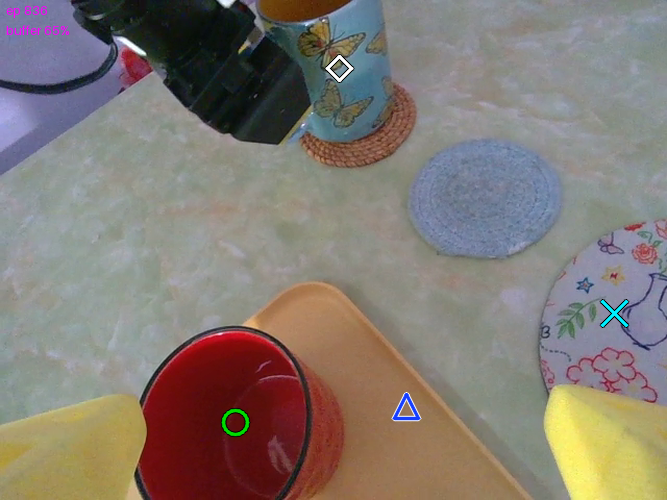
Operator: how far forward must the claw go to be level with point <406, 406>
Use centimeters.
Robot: Still 11.4 centimetres.
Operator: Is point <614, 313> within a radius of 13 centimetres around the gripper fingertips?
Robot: No.
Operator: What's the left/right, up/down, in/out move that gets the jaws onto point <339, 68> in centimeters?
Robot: It needs 0.0 centimetres to the left, 7.0 centimetres up and 24.1 centimetres forward.
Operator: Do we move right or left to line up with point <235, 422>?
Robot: It's left for point <235, 422>.
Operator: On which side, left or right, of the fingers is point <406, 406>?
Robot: Right, judging by the image.
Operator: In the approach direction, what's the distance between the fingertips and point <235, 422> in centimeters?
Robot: 11.9 centimetres more.
